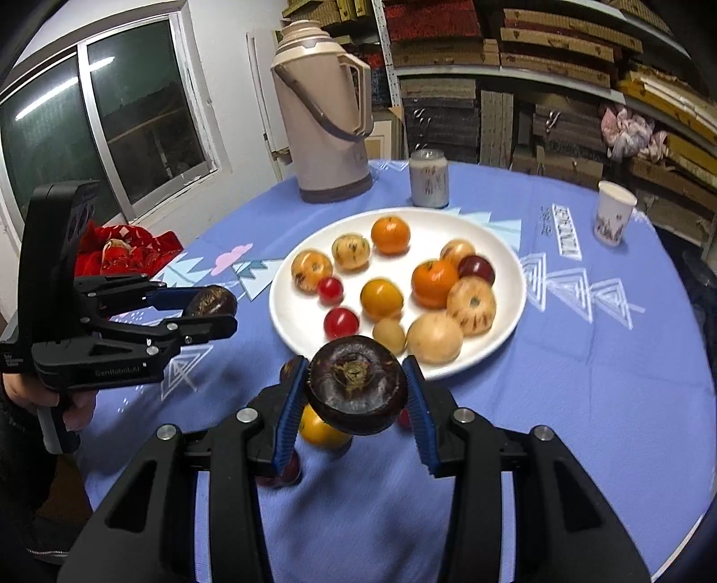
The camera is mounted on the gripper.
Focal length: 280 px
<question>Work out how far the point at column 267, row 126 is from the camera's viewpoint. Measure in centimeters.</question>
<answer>Its depth is about 133.3 cm.</answer>
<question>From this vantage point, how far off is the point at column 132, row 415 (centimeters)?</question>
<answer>Maybe 21.3 cm.</answer>
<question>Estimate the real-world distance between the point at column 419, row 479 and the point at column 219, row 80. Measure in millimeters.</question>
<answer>1676 mm or so.</answer>
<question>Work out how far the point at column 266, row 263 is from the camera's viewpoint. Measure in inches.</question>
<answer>Approximately 15.2 in.</answer>
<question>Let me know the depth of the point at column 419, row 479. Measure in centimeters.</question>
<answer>15.3 cm, roughly.</answer>
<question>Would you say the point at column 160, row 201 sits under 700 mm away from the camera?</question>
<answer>no</answer>
